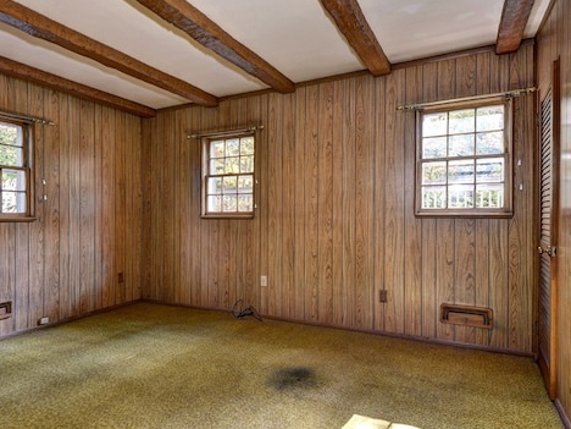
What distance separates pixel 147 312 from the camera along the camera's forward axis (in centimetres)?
439

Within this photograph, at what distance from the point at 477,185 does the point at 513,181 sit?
0.26 metres

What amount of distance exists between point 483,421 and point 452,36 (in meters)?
2.81

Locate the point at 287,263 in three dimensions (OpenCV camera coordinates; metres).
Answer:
(0.02, 0.56, 4.03)

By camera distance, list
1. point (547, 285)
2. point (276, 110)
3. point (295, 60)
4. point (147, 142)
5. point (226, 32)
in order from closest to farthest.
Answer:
point (547, 285)
point (226, 32)
point (295, 60)
point (276, 110)
point (147, 142)

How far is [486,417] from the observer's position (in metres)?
2.02

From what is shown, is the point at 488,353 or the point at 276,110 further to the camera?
the point at 276,110

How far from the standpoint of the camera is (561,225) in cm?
205

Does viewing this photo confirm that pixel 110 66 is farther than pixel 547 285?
Yes

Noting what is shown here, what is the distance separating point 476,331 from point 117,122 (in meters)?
4.73

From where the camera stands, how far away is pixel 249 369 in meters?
2.70

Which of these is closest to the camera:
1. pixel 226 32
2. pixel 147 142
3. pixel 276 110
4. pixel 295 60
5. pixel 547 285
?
pixel 547 285

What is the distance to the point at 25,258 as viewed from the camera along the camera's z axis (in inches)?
145

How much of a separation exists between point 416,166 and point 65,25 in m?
3.13

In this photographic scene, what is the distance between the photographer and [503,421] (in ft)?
6.48

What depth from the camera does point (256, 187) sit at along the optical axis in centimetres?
422

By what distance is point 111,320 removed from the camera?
4.04 meters

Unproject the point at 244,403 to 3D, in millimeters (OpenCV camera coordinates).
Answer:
(-254, 1178, 2185)

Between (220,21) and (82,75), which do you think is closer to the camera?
(220,21)

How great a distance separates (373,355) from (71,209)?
11.9 feet

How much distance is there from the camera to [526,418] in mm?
1994

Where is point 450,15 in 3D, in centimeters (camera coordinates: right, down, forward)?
(122, -146, 267)

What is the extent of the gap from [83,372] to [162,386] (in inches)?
28.4
